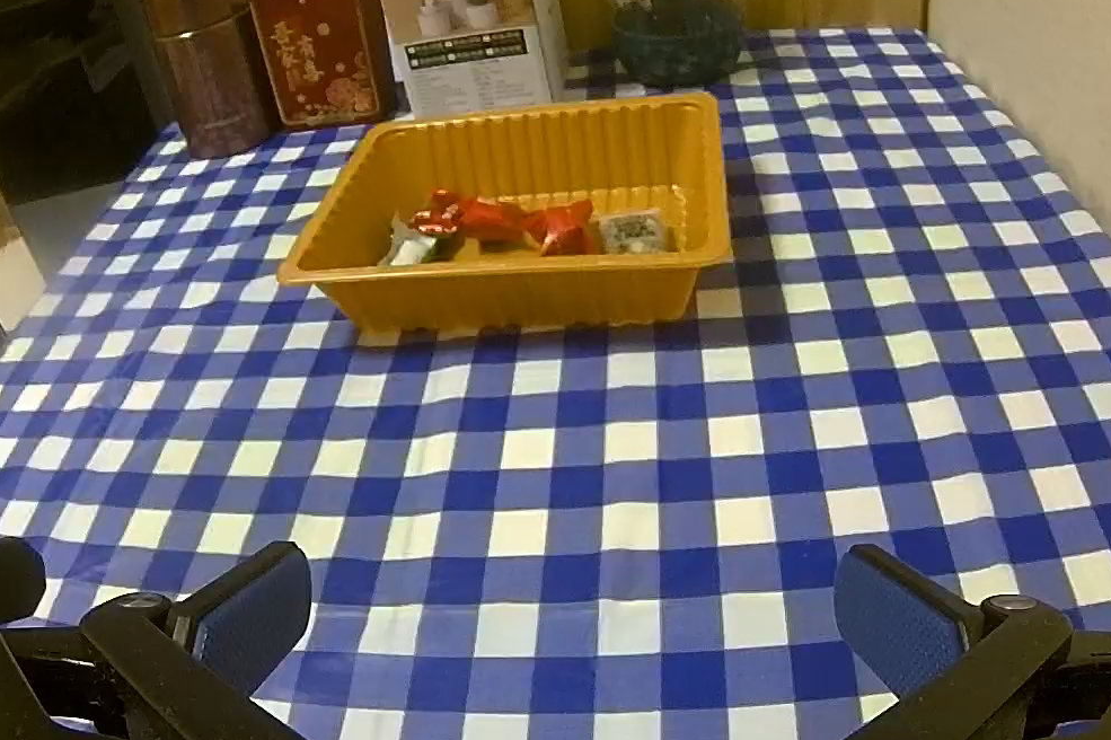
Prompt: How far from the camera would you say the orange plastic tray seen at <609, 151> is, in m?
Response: Roughly 0.619 m.

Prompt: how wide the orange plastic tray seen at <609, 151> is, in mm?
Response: Roughly 271 mm.

